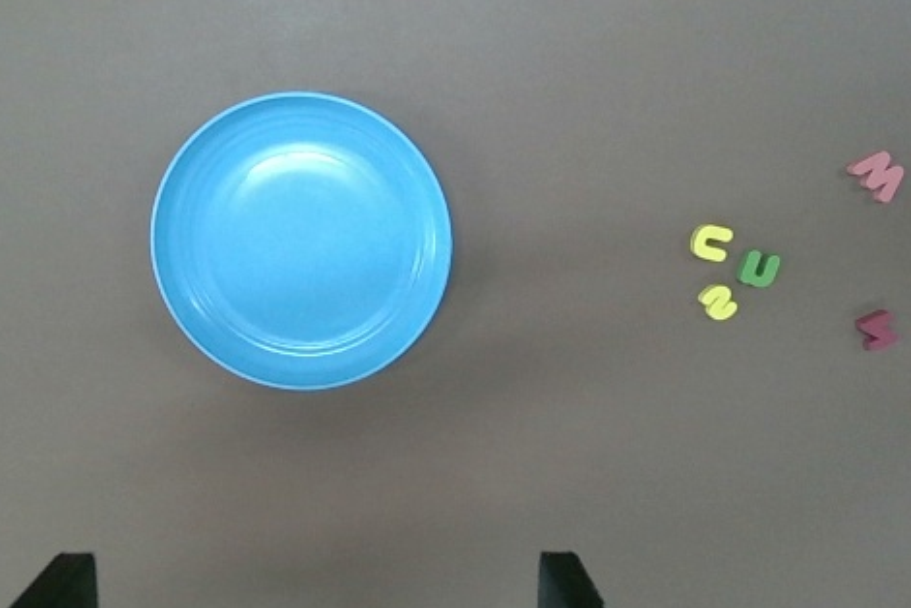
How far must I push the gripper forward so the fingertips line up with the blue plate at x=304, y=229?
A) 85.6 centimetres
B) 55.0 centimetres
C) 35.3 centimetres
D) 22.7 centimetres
C
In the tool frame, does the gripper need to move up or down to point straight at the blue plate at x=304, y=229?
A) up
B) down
A
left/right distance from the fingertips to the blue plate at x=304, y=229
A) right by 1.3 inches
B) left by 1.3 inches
B
